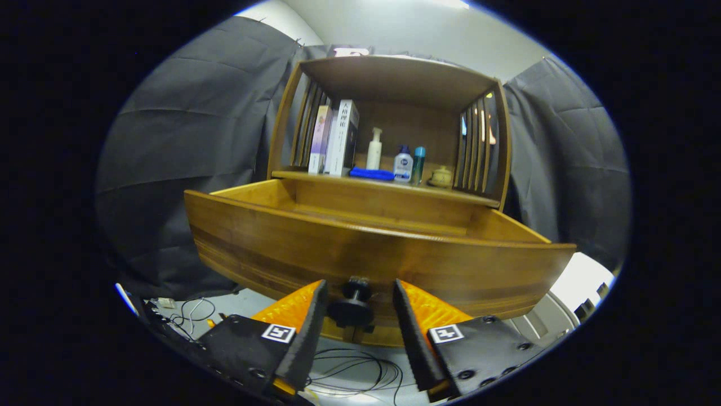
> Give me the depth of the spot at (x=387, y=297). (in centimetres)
Estimated at 16.0 centimetres.
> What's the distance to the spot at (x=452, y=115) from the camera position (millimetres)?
587 millimetres.
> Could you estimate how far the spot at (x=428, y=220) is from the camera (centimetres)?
Somewhere near 45.3 centimetres.
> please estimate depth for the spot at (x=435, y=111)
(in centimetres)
Depth: 59.5 centimetres.
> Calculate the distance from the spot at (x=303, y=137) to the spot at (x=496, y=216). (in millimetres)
Just about 563 millimetres.
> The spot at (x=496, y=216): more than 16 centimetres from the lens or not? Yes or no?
yes
